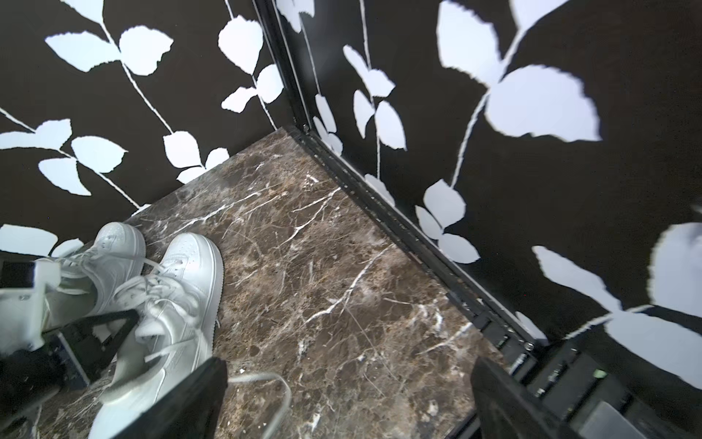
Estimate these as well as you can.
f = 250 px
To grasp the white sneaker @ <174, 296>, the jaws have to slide left.
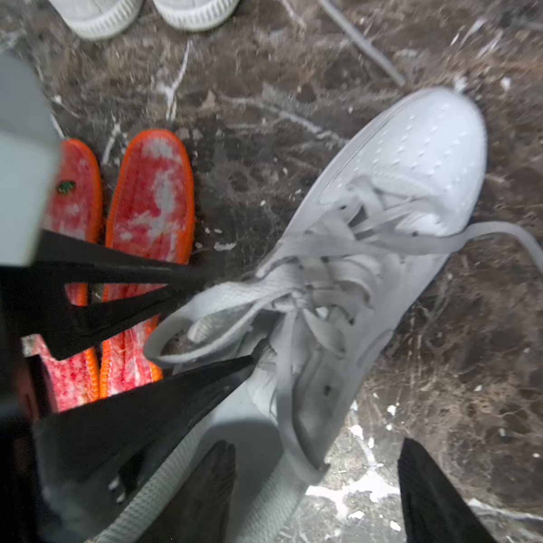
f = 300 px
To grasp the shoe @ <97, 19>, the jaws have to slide left.
